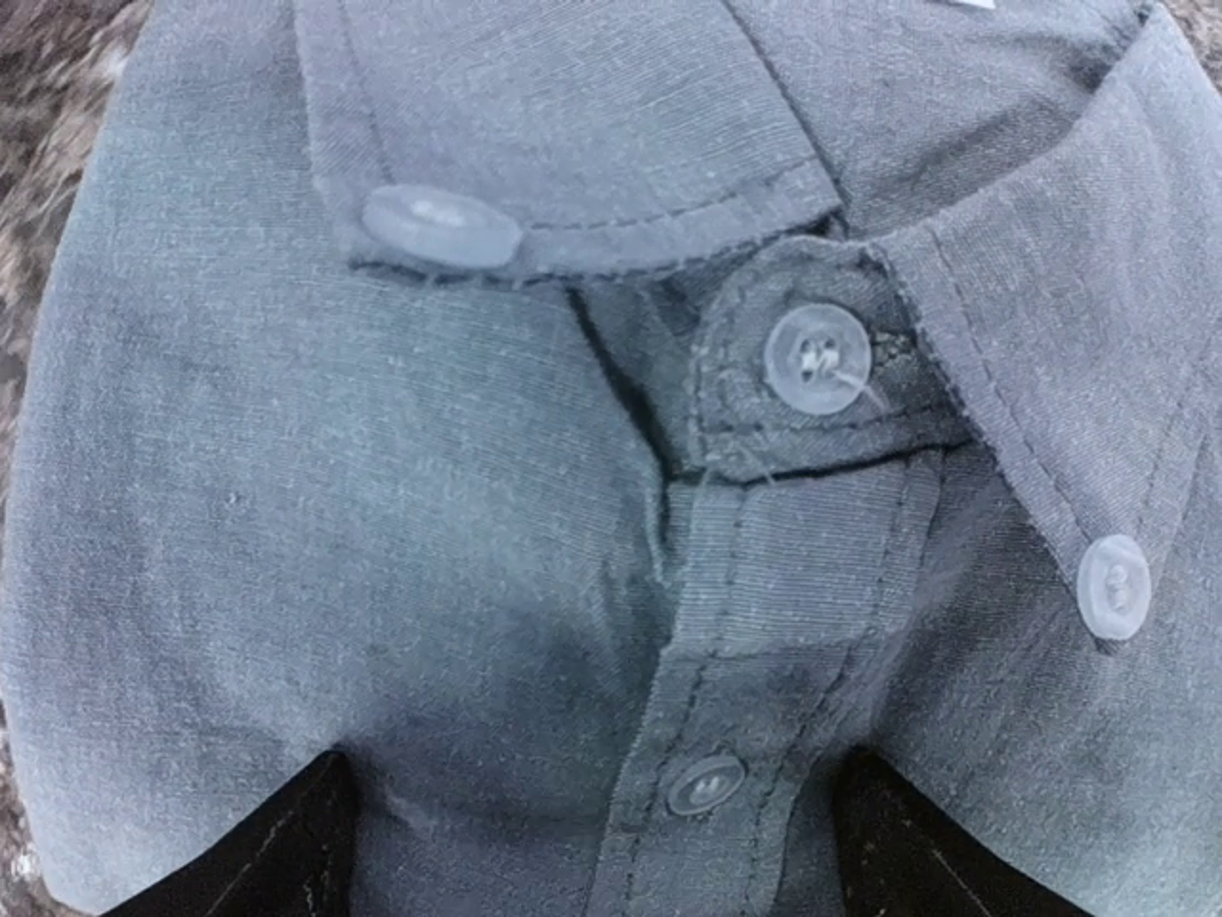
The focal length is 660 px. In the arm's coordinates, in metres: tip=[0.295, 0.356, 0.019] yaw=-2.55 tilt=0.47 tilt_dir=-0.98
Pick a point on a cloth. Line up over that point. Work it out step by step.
Cloth: at (499, 533)
Spot straight below the gripper: (596, 791)
Error right in the picture ≈ -0.013 m
Error up in the picture ≈ 0.042 m
Picture right, in the arm's axes = (cos(yaw), sin(yaw)) = (cos(-2.55), sin(-2.55)) = (-0.830, -0.558)
Picture up, in the arm's axes = (-sin(yaw), cos(yaw)) = (0.558, -0.830)
Move = error right × picture right + error up × picture up = -0.013 × (-0.830, -0.558) + 0.042 × (0.558, -0.830) = (0.034, -0.028) m
New position = tip + move = (0.295, 0.356) + (0.034, -0.028) = (0.329, 0.328) m
Length of the move = √(0.034² + (-0.028)²) = 0.044 m
Lined up to begin with (within 0.02 m)? 0.044 ≥ 0.02, so no
